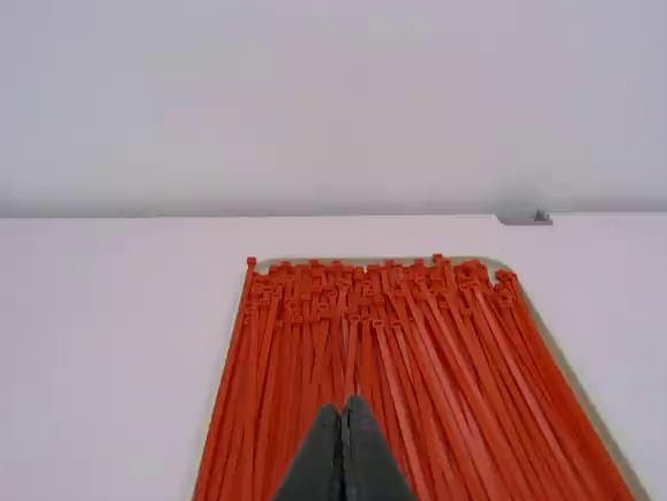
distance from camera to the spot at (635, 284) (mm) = 440
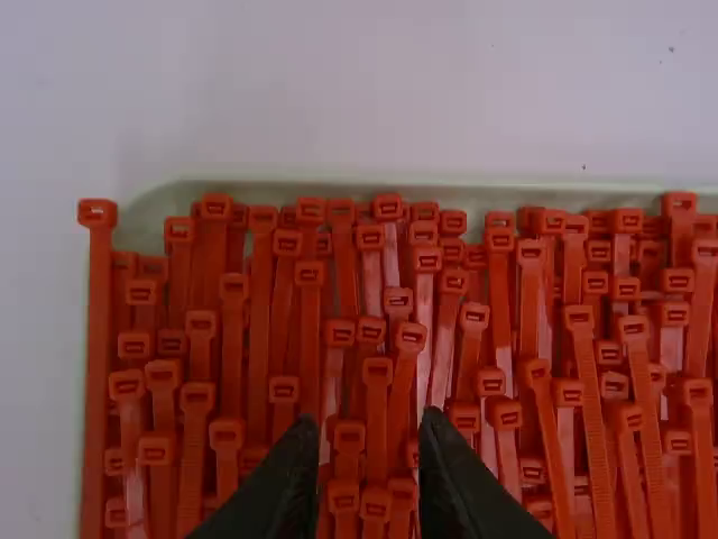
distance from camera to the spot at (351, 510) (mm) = 128
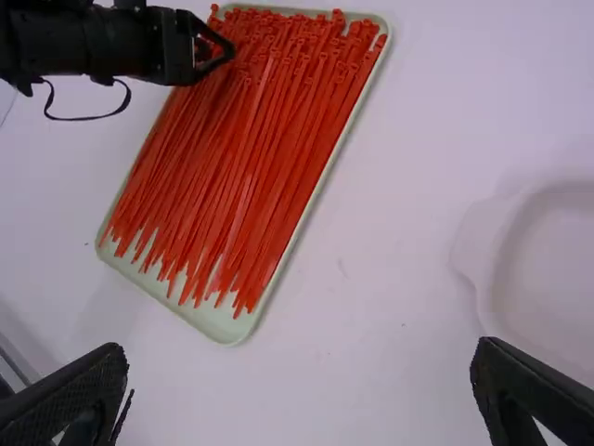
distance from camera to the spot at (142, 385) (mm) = 387
